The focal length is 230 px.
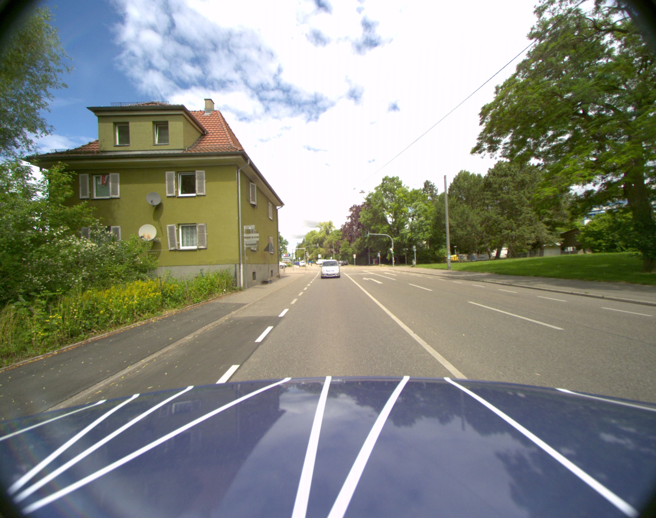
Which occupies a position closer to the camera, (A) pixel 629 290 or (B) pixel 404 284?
(A) pixel 629 290

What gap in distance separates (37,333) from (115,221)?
33.1 ft

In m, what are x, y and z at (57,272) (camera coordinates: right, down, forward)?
(-5.74, 0.23, 4.87)

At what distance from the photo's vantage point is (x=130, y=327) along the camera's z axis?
567 cm

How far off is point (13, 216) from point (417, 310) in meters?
10.1

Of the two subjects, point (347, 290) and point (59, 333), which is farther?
point (347, 290)

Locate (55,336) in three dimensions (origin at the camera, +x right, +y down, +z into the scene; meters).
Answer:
(-5.12, 1.40, 4.31)

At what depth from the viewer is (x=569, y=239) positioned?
42.9m

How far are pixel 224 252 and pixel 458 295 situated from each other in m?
11.3

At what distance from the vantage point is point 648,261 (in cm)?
1118

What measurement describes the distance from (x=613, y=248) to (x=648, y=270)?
19.0m

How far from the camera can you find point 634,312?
21.4 ft

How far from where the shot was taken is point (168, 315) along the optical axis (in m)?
6.92

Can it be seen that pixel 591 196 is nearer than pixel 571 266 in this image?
Yes

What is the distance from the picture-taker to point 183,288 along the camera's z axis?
334 inches

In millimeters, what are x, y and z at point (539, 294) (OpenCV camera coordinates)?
(9026, 1395, 9892)

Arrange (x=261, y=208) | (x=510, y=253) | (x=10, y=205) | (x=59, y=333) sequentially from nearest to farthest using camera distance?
(x=59, y=333), (x=10, y=205), (x=261, y=208), (x=510, y=253)

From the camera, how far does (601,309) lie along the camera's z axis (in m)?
6.93

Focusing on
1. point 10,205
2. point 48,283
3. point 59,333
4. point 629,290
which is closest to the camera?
point 59,333

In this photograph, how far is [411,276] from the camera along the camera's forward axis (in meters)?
20.0

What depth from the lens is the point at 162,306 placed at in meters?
7.11

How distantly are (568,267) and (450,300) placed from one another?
15.1 m

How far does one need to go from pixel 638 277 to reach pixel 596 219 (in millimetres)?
21859
